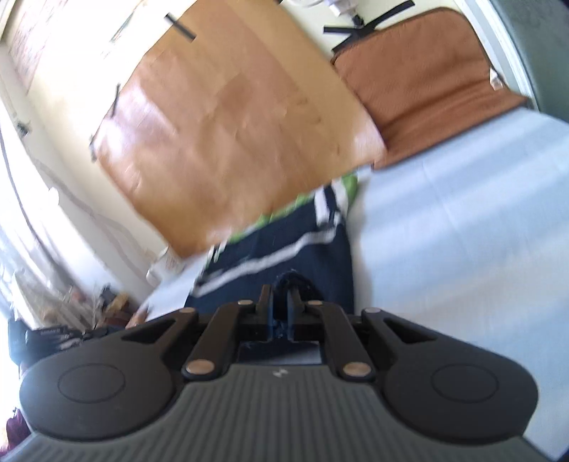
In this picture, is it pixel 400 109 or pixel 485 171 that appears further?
pixel 400 109

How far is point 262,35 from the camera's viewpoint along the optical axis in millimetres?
448

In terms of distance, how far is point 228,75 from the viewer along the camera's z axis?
20.31 inches

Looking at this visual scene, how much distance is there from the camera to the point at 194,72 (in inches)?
20.50

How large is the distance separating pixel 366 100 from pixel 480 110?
0.797ft

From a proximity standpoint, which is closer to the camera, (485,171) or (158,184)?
(485,171)

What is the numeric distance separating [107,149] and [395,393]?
2.953 ft

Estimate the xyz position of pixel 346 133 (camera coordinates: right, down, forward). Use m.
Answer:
(0.145, -0.203, 0.526)

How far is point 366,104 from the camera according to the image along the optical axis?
476 millimetres

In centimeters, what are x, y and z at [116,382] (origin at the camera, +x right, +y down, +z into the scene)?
(-3.7, 3.5, 4.4)

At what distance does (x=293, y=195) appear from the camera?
0.651m

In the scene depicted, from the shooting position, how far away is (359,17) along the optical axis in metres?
0.387

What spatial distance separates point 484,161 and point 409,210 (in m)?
0.140

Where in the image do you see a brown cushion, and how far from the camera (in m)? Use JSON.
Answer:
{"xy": [423, 82], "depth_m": 0.415}

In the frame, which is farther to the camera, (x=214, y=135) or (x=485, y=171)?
(x=214, y=135)

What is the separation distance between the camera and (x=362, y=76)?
0.448 meters

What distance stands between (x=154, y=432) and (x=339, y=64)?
0.572 metres

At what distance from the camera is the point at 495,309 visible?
150 mm
